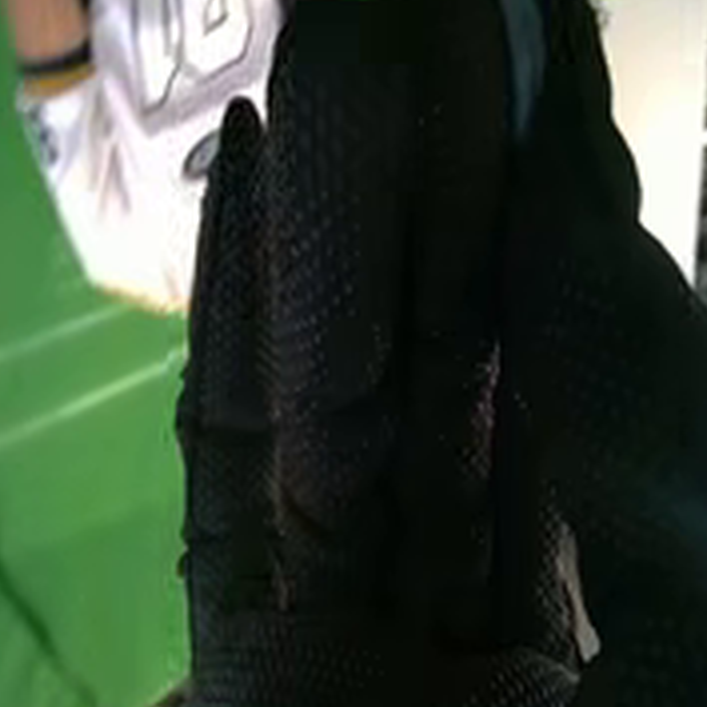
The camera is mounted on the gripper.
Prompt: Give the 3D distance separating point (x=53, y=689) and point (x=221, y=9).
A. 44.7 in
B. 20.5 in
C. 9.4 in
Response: A

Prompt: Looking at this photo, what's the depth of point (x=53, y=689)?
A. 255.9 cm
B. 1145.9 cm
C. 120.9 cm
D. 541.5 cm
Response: C

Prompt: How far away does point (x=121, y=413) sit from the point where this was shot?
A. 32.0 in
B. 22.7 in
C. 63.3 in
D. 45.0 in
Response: D

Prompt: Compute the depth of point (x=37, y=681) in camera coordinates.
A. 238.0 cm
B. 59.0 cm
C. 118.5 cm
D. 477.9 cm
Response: C

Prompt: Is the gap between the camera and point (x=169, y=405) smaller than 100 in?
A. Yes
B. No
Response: A

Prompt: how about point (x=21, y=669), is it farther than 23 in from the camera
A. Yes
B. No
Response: A

